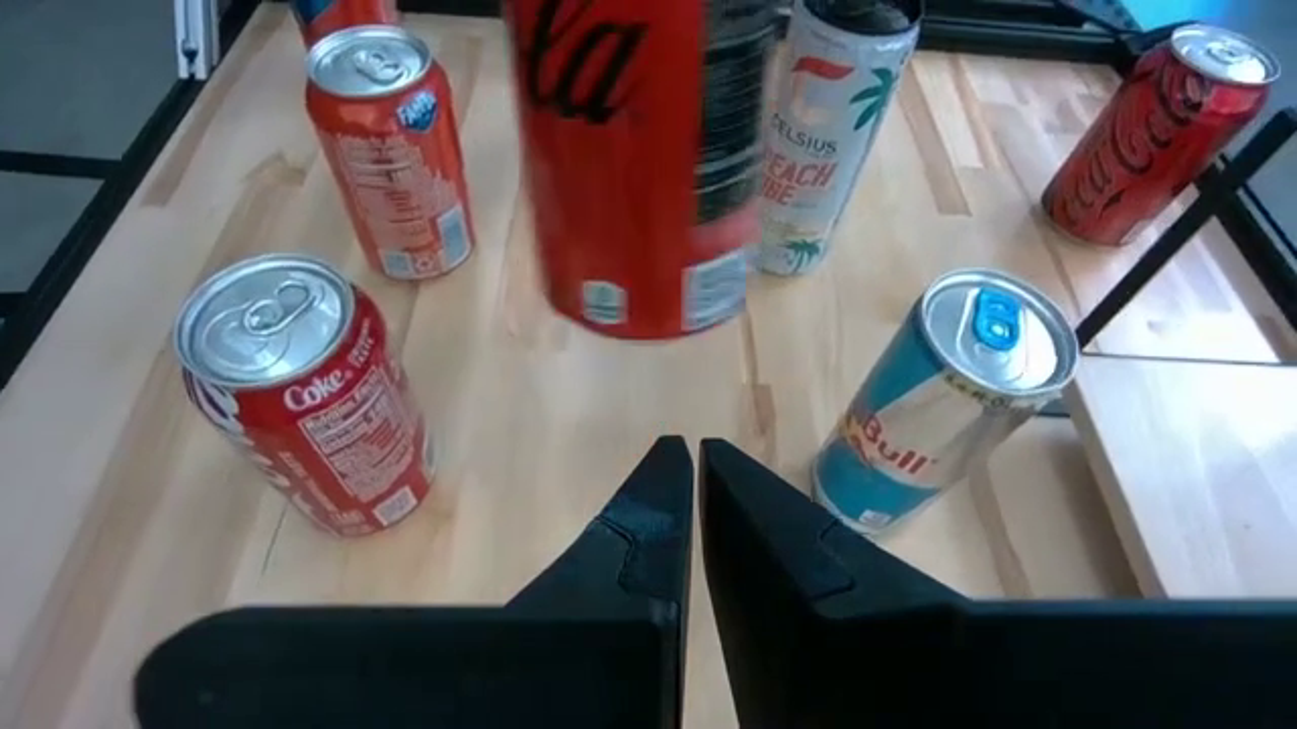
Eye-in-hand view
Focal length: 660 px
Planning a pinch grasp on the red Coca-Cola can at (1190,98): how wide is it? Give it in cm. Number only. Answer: 6.4
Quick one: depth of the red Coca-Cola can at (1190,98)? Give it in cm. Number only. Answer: 34.7
